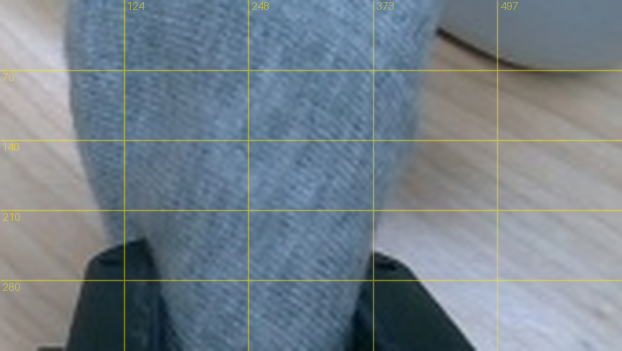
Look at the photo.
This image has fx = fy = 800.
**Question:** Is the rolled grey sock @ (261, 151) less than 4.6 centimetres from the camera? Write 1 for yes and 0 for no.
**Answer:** 0

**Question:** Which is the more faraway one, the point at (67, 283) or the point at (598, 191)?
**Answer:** the point at (598, 191)

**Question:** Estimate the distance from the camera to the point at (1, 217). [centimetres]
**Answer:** approximately 14.8 centimetres

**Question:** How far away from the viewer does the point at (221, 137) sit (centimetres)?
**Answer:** approximately 8.5 centimetres

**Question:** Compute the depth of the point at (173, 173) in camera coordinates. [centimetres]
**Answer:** approximately 8.8 centimetres

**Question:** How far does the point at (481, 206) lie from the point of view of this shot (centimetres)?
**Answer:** approximately 16.6 centimetres

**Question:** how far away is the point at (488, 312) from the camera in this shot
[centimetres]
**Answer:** approximately 15.8 centimetres

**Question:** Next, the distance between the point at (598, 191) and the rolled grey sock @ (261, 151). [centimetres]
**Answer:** approximately 10.7 centimetres

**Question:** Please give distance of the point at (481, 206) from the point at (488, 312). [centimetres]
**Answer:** approximately 2.1 centimetres

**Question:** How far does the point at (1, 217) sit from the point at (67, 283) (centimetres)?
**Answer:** approximately 1.9 centimetres

